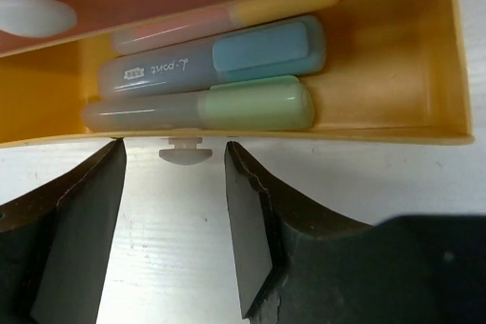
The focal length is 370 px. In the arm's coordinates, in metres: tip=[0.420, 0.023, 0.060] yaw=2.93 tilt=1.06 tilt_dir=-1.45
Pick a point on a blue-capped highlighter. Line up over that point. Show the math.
Blue-capped highlighter: at (212, 66)
Where the gripper would land: (221, 148)
Offset right in the picture: about 0.010 m (measured in the arm's xy plane; from this camera angle, the point appears left of the landing spot)
Offset up in the picture: about 0.036 m
Picture right, in the arm's axes = (cos(yaw), sin(yaw)) = (cos(2.93), sin(2.93)) = (-0.978, 0.210)
Picture up, in the arm's axes = (-sin(yaw), cos(yaw)) = (-0.210, -0.978)
Move = offset right * picture right + offset up * picture up = 0.010 * (-0.978, 0.210) + 0.036 * (-0.210, -0.978) = (-0.017, -0.033) m
Target = tip + move = (0.420, 0.023) + (-0.017, -0.033) = (0.403, -0.010) m
Length of the move = sqrt((-0.017)^2 + (-0.033)^2) = 0.037 m
Lined up to begin with (within 0.02 m)? 0.037 >= 0.02, so no
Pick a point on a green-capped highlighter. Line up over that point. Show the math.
Green-capped highlighter: at (198, 111)
Where the gripper would land: (221, 148)
Offset right in the picture: about 0.004 m
Offset up in the picture: about 0.016 m
Picture right, in the arm's axes = (cos(yaw), sin(yaw)) = (cos(2.93), sin(2.93)) = (-0.978, 0.210)
Picture up, in the arm's axes = (-sin(yaw), cos(yaw)) = (-0.210, -0.978)
Move = offset right * picture right + offset up * picture up = 0.004 * (-0.978, 0.210) + 0.016 * (-0.210, -0.978) = (-0.007, -0.015) m
Target = tip + move = (0.420, 0.023) + (-0.007, -0.015) = (0.413, 0.008) m
Length of the move = sqrt((-0.007)^2 + (-0.015)^2) = 0.017 m
Lined up to begin with (within 0.02 m)? 0.017 < 0.02, so yes
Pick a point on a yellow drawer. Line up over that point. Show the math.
Yellow drawer: at (400, 18)
Where the gripper would land: (221, 148)
Offset right in the picture: about 0.080 m
Offset up in the picture: about 0.050 m
Picture right, in the arm's axes = (cos(yaw), sin(yaw)) = (cos(2.93), sin(2.93)) = (-0.978, 0.210)
Picture up, in the arm's axes = (-sin(yaw), cos(yaw)) = (-0.210, -0.978)
Move = offset right * picture right + offset up * picture up = 0.080 * (-0.978, 0.210) + 0.050 * (-0.210, -0.978) = (-0.089, -0.032) m
Target = tip + move = (0.420, 0.023) + (-0.089, -0.032) = (0.331, -0.009) m
Length of the move = sqrt((-0.089)^2 + (-0.032)^2) = 0.095 m
Lined up to begin with (within 0.02 m)? 0.095 >= 0.02, so no
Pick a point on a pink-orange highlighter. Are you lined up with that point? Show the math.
Pink-orange highlighter: at (227, 18)
Where the gripper would land: (221, 148)
Offset right in the picture: about 0.019 m
Offset up in the picture: about 0.054 m
Picture right, in the arm's axes = (cos(yaw), sin(yaw)) = (cos(2.93), sin(2.93)) = (-0.978, 0.210)
Picture up, in the arm's axes = (-sin(yaw), cos(yaw)) = (-0.210, -0.978)
Move = offset right * picture right + offset up * picture up = 0.019 * (-0.978, 0.210) + 0.054 * (-0.210, -0.978) = (-0.030, -0.049) m
Target = tip + move = (0.420, 0.023) + (-0.030, -0.049) = (0.390, -0.026) m
Length of the move = sqrt((-0.030)^2 + (-0.049)^2) = 0.057 m
Lined up (within 0.02 m)? 0.057 >= 0.02, so no
